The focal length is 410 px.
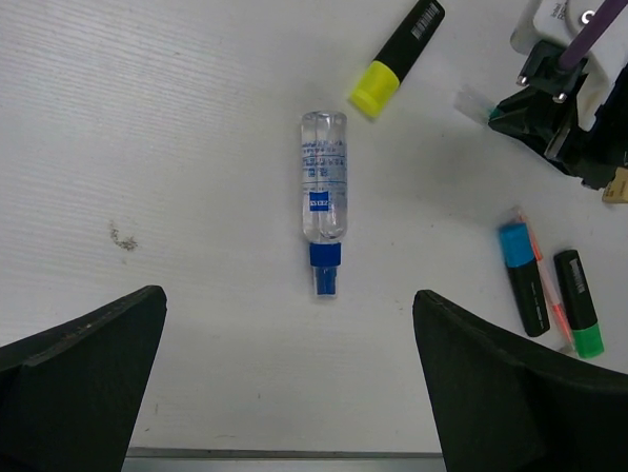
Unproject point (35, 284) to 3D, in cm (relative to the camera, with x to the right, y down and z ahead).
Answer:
(-17.4, 3.0, 24.8)

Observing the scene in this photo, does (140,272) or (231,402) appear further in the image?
(231,402)

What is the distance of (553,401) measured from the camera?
66 millimetres

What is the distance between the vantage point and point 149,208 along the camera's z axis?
26.9 cm

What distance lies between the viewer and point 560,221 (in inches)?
15.30

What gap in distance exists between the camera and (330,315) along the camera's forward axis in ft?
1.034

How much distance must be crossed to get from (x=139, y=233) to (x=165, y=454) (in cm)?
15.6

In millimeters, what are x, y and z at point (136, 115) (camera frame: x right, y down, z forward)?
(-115, -78, 264)

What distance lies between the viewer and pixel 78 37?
251 millimetres

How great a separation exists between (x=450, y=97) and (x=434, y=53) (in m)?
0.037

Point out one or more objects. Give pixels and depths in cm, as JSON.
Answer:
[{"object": "white-blue tube", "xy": [323, 195], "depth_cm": 28.0}]

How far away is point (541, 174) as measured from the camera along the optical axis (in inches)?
14.88

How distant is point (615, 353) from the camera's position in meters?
0.423

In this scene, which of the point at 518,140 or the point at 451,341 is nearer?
the point at 451,341

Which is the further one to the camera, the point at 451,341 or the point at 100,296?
the point at 100,296

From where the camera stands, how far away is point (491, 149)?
14.12 inches

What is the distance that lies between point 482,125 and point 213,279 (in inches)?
10.08

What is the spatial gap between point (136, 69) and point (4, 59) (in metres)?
0.073
